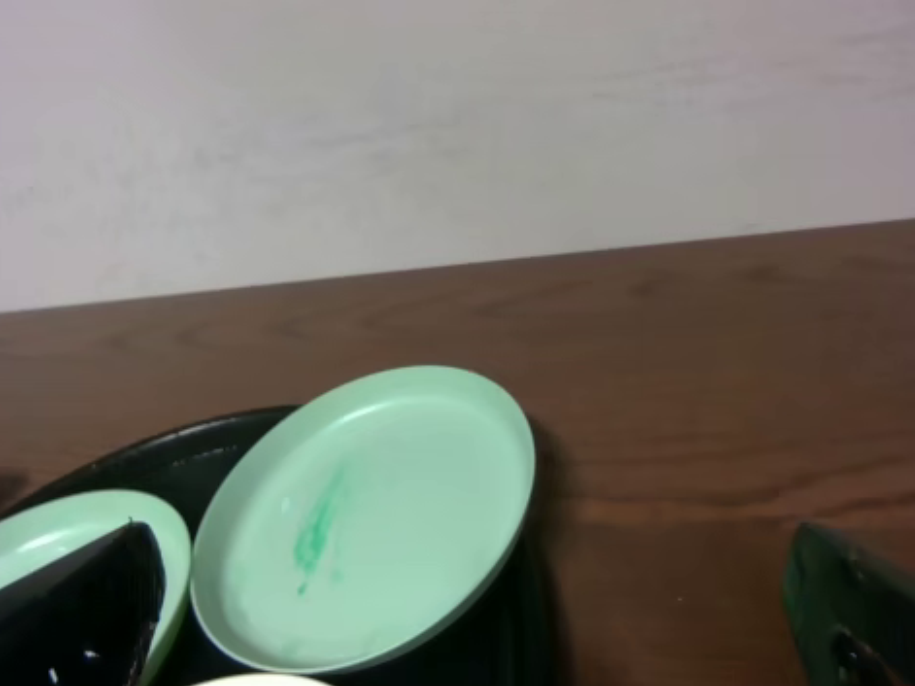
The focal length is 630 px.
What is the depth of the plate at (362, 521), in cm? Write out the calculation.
True size ≈ 17.7 cm
Edge pixels: (210, 639), (518, 408)
Size in pixels = √((518 − 210)² + (639 − 408)²) = 385 px
Distance = focal length × true size / size in pixels = 630 × 17.7 / 385 = 29.0 cm
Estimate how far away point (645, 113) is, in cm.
52.5
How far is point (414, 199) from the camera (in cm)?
60.5
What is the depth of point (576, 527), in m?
0.318
